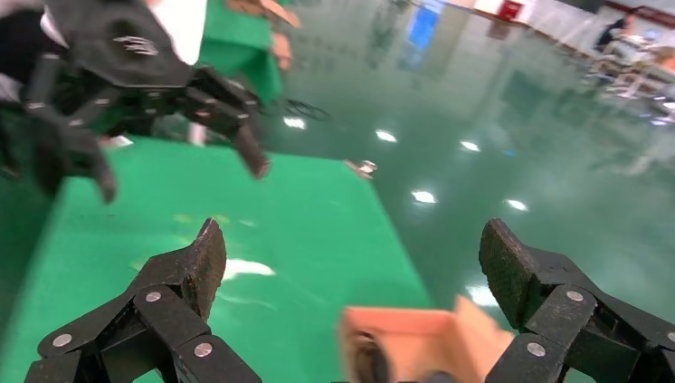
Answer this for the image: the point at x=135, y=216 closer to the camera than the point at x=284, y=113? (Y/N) Y
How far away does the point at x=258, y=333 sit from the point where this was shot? 54.8 centimetres
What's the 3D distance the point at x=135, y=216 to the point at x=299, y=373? 37.4 centimetres
